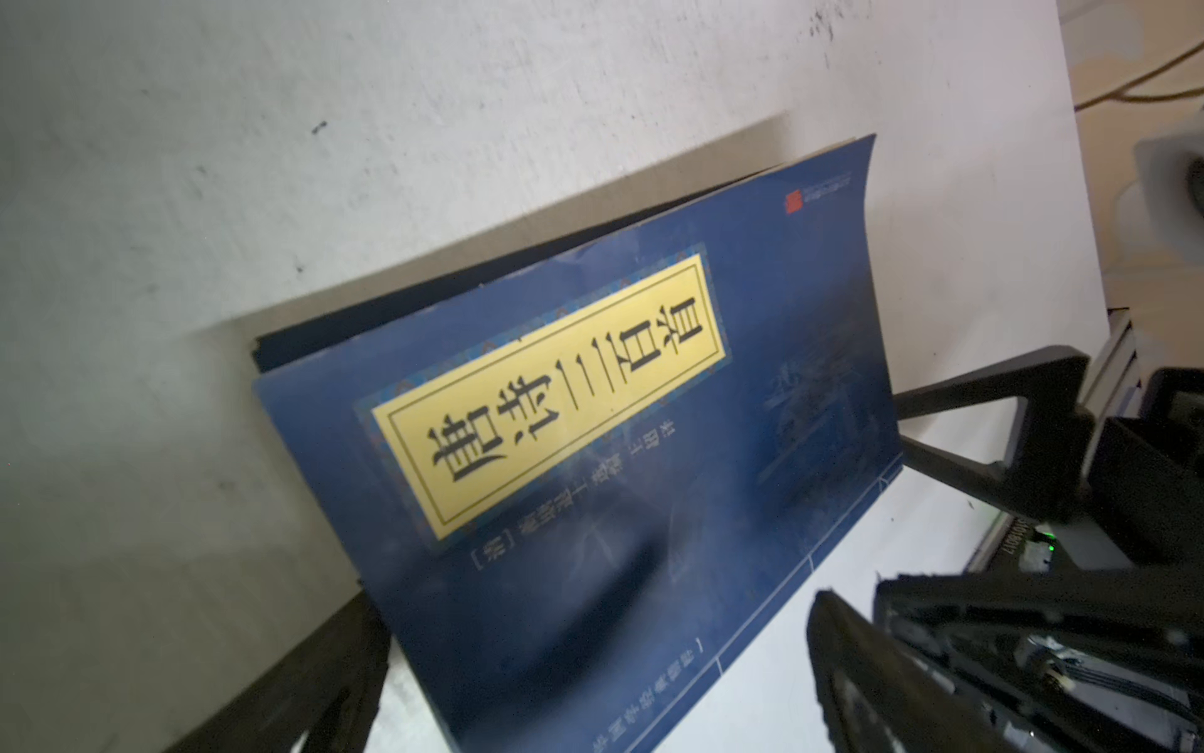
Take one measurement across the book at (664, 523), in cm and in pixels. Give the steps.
Real size: about 13.2 cm
Edges: (559, 252), (722, 673)
Apparent size = sqrt((722 - 559)^2 + (673 - 252)^2) = 451 px
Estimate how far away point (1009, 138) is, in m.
0.27
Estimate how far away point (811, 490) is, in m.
0.15
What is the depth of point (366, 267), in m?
0.10
